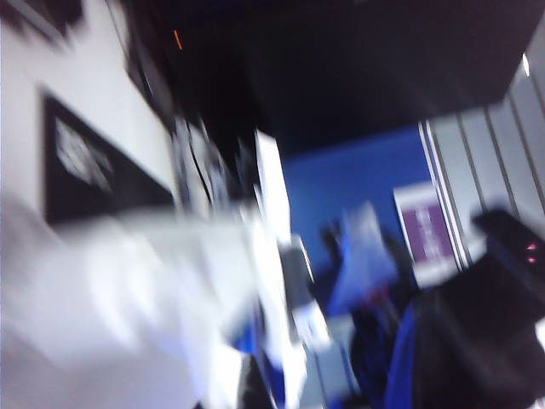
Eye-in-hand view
Q: is the surface at (458, 120) more distant from the lens than the surface at (445, 14)
Format: JSON
A: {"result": true}
Q: From where the camera sits, does the surface at (468, 42) lie nearer than the surface at (398, 261)? Format: JSON
A: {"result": false}
Q: checking depth order, the surface at (418, 46) or the surface at (367, 142) nearer the camera? Format: JSON
A: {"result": "surface at (418, 46)"}
Q: Give me the direct distance from the surface at (458, 120) to the surface at (445, 14). Measure in cm. Format: JSON
A: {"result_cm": 37.9}
Q: Estimate depth: the surface at (469, 299). Measure in cm. Format: JSON
A: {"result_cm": 22.1}
Q: How far apart, point to point, are the surface at (418, 46) and the surface at (367, 142) (cm)? Format: JSON
A: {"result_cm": 23.4}
Q: Tell me the distance between the surface at (469, 299) and the surface at (398, 261). Measure in cm. Format: JSON
A: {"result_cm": 5.1}
